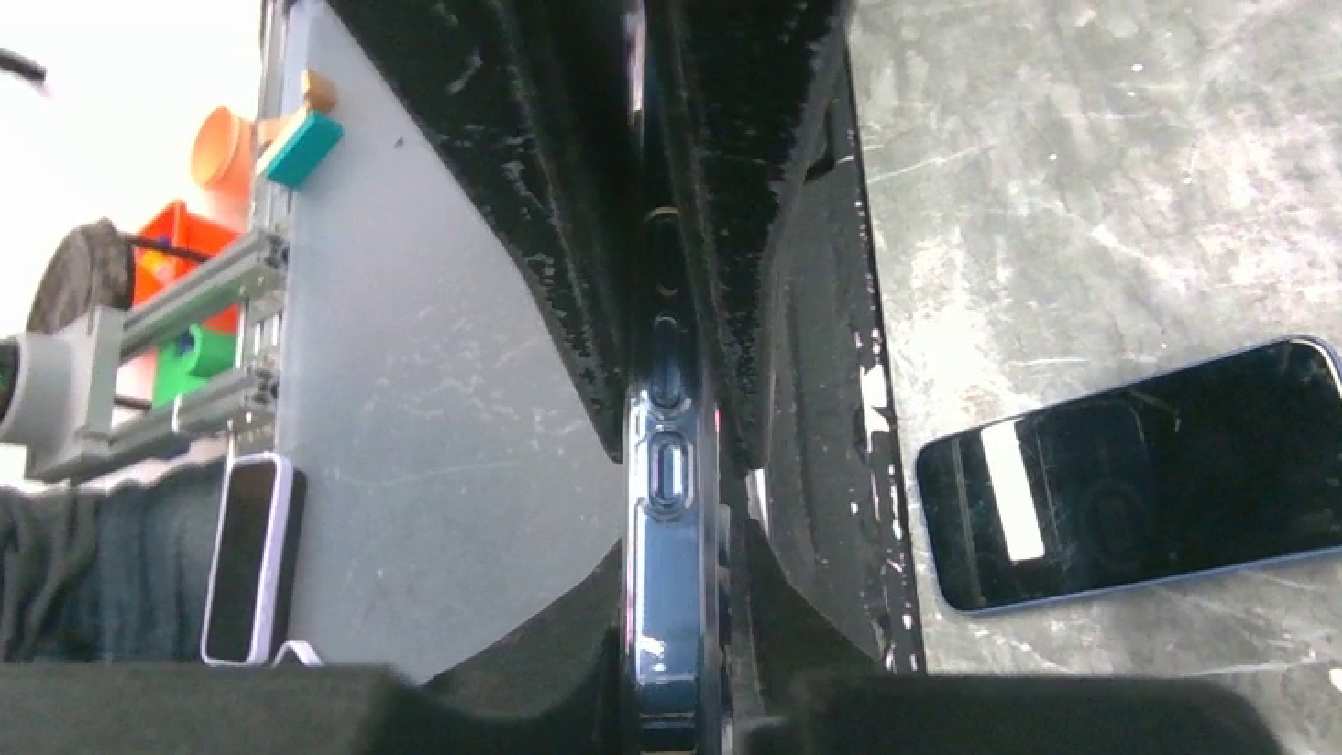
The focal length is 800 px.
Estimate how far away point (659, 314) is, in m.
0.094
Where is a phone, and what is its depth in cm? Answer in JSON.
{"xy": [1203, 471], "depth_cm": 27.1}
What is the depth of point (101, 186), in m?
2.079
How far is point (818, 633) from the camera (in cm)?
8.9
